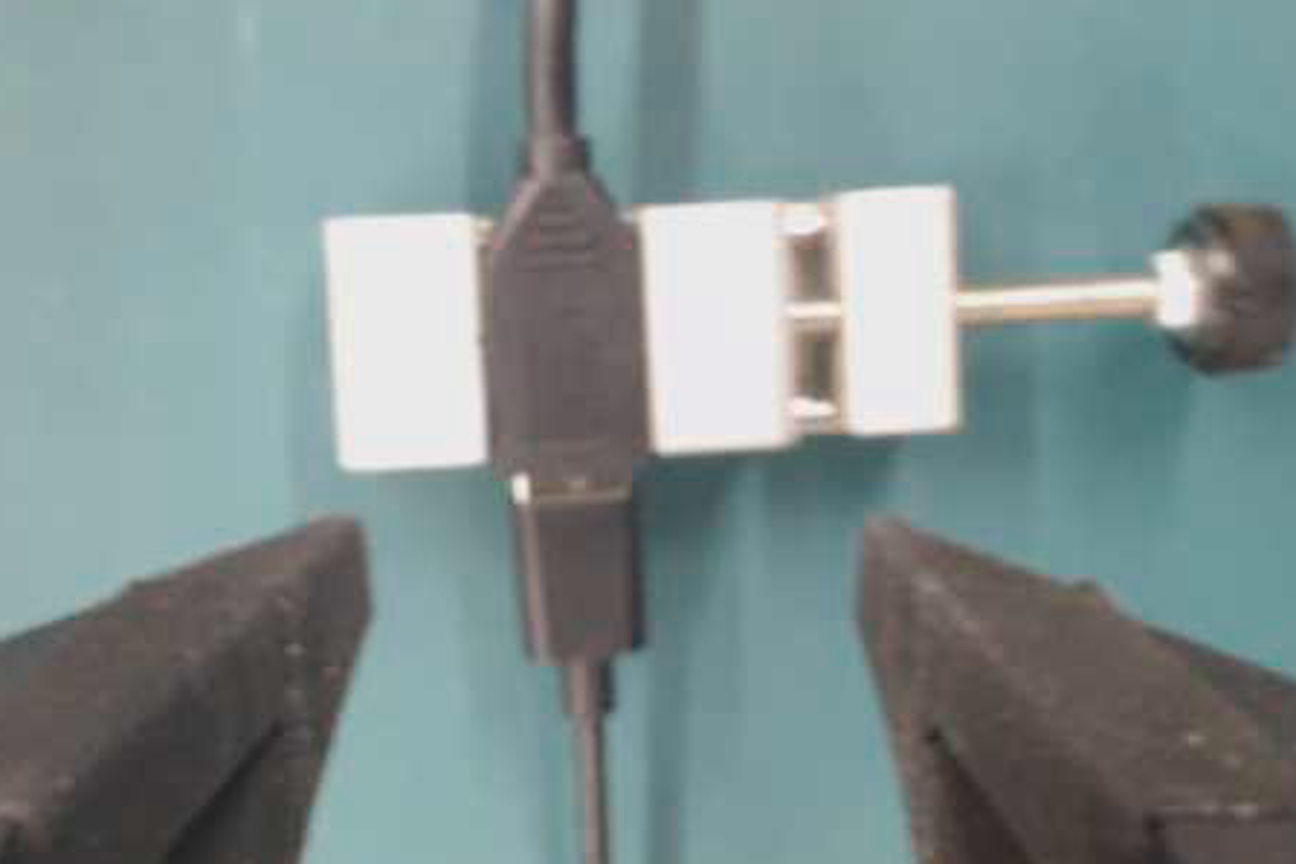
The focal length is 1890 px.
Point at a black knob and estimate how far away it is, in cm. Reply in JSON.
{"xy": [1242, 244], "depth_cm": 19.0}
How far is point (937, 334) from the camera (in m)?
0.184
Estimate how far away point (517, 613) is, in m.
0.209
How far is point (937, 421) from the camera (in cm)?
18.6
